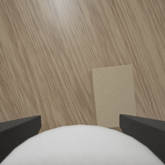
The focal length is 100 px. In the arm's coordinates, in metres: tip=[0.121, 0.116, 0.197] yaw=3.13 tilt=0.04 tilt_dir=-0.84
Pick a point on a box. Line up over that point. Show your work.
Box: at (112, 94)
Spot straight below the gripper: (81, 97)
Error right in the image ≈ 0.058 m
Error up in the image ≈ 0.018 m
Image right, in the arm's axes = (cos(yaw), sin(yaw)) = (cos(3.13), sin(3.13)) = (-1.000, 0.012)
Image up, in the arm's axes = (-sin(yaw), cos(yaw)) = (-0.012, -1.000)
Move = error right × image right + error up × image up = 0.058 × (-1.000, 0.012) + 0.018 × (-0.012, -1.000) = (-0.058, -0.017) m
New position = tip + move = (0.121, 0.116) + (-0.058, -0.017) = (0.063, 0.099) m
Length of the move = √((-0.058)² + (-0.017)²) = 0.060 m
Lined up to begin with (within 0.02 m)? 0.060 ≥ 0.02, so no
